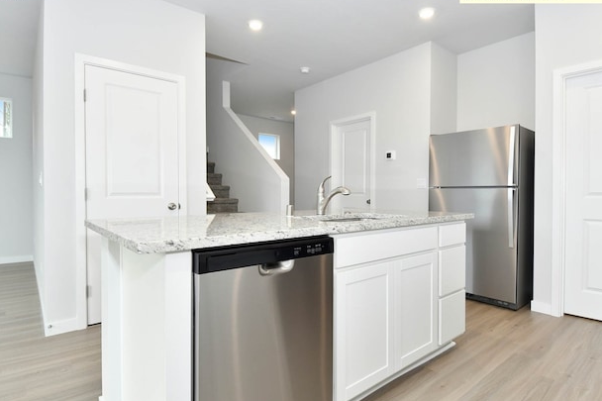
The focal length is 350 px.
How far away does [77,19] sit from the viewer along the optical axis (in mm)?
2566

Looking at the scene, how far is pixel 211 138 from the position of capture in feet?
19.1

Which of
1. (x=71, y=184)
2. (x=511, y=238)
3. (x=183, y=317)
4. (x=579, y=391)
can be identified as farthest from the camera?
(x=511, y=238)

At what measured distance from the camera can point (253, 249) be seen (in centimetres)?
118

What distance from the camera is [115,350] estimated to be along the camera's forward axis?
1420mm

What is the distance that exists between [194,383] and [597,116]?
3.39 m

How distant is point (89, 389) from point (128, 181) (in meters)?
1.53

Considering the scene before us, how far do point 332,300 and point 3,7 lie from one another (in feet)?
12.5

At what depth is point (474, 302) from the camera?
332 cm

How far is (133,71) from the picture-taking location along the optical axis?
9.18ft

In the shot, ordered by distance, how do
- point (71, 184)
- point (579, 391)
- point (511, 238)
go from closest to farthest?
point (579, 391) → point (71, 184) → point (511, 238)

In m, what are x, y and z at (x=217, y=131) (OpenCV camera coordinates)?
(-1.37, -1.13, 5.65)

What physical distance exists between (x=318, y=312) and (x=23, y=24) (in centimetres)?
398

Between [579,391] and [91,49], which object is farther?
[91,49]

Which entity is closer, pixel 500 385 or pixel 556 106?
pixel 500 385

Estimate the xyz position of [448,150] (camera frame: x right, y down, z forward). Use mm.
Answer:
(1483, -510, 3515)

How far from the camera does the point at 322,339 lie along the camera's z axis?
1405 millimetres

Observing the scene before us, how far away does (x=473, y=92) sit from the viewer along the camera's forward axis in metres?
4.10

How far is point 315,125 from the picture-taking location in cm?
534

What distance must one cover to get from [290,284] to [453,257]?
130 centimetres

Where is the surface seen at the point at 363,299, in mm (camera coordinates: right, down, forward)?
(283, 446, 1576)

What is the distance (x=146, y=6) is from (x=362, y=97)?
8.96 ft

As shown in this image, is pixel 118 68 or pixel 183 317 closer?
pixel 183 317
